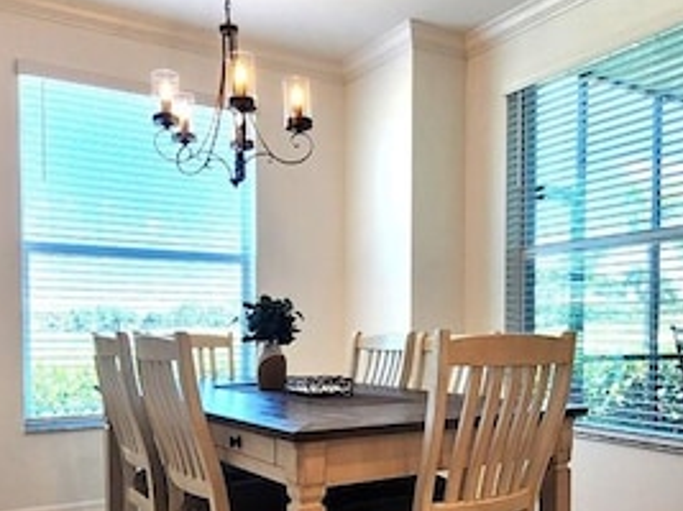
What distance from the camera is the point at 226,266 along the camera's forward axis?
4.10 metres

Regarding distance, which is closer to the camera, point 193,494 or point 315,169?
point 193,494

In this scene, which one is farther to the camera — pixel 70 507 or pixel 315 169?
pixel 315 169

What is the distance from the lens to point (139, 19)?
12.7 feet

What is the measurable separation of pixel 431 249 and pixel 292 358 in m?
1.07

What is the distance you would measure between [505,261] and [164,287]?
1850 mm

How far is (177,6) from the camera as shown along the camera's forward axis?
3.74m

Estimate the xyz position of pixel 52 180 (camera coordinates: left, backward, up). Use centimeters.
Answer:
(146, -366, 35)

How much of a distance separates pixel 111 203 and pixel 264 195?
34.2 inches

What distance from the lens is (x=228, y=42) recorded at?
9.09 ft

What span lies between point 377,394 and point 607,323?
1.34 m

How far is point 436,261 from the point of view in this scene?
3961 mm

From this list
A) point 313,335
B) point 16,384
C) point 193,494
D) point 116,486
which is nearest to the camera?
point 193,494

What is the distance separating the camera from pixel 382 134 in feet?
13.8

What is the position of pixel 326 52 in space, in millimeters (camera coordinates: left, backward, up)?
(91, -4360, 1150)

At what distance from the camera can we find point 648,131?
320 centimetres

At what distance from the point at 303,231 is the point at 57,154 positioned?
4.62 feet

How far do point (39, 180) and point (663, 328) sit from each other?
9.93 ft

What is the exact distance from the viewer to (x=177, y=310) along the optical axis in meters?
3.93

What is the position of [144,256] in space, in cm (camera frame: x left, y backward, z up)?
(107, -387, -3)

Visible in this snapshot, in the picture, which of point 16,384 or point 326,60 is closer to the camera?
point 16,384

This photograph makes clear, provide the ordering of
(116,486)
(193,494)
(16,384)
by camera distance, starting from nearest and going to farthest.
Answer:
(193,494), (116,486), (16,384)

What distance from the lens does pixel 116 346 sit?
2432mm
